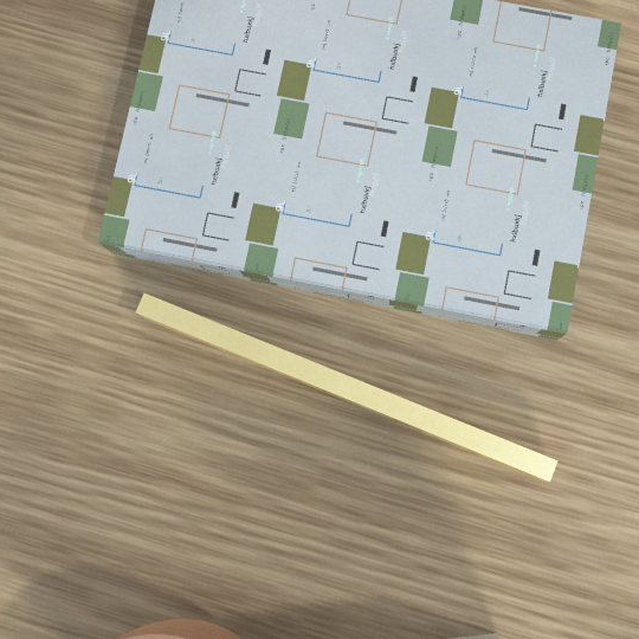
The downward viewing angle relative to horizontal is 82 degrees.
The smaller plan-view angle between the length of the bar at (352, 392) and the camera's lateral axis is 23 degrees.
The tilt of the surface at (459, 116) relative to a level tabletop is 0 degrees.
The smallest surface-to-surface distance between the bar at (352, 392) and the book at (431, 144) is 0.6 in.
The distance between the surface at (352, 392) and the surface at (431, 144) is 3.9 in.
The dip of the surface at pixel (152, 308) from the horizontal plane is 0 degrees.
